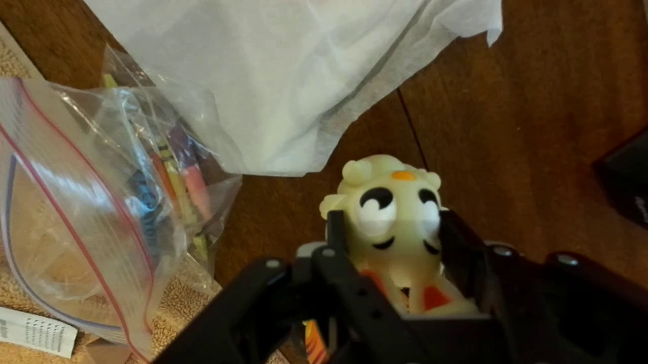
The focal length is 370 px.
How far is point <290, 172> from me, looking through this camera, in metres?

Approximately 0.223 metres

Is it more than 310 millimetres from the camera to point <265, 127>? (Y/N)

N

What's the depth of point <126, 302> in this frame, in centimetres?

Approximately 16.3 centimetres

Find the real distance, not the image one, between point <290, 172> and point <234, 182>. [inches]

Approximately 1.3 inches

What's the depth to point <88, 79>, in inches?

Approximately 7.9 inches

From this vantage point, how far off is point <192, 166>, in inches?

Approximately 8.4 inches

